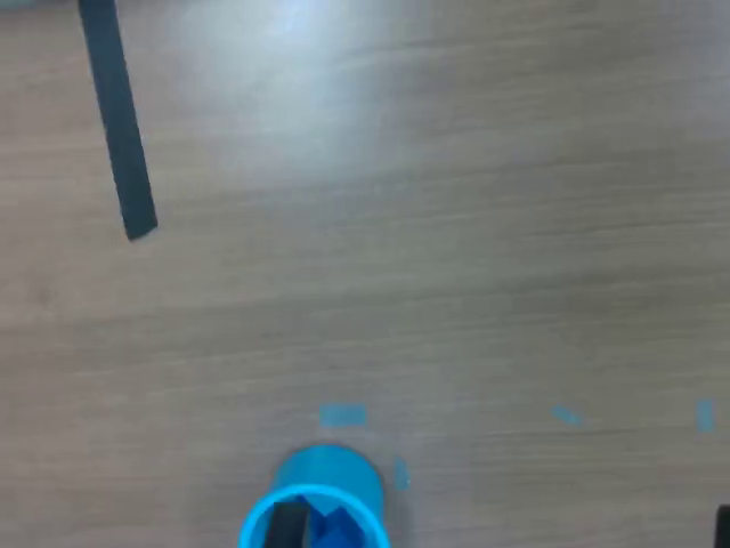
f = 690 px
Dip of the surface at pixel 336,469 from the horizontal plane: 83°
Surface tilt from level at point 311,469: 83°
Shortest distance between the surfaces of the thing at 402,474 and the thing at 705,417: 8 inches
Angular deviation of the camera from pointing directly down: 15°
